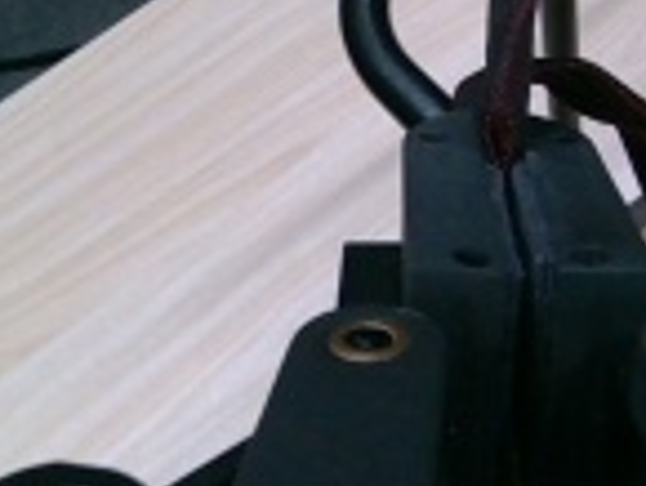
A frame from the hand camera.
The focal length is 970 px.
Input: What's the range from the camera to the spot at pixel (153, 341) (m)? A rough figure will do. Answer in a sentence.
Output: Seen from the camera, the spot at pixel (153, 341) lies at a depth of 0.35 meters.
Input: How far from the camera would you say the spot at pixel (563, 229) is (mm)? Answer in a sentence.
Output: Looking through the camera, the spot at pixel (563, 229) is about 89 millimeters away.
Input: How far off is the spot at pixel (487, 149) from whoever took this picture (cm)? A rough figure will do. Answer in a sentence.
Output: The range from the camera to the spot at pixel (487, 149) is 11 centimeters.
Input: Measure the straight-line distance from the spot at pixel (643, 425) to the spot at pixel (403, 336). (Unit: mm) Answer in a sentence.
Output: Measured in 3D, the distance from the spot at pixel (643, 425) to the spot at pixel (403, 336) is 20 millimeters.
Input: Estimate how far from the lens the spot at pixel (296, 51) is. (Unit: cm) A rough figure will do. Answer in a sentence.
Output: From where the picture was taken, the spot at pixel (296, 51) is about 40 centimeters away.
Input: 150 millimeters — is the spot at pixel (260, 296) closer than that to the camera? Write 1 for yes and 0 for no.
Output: 0
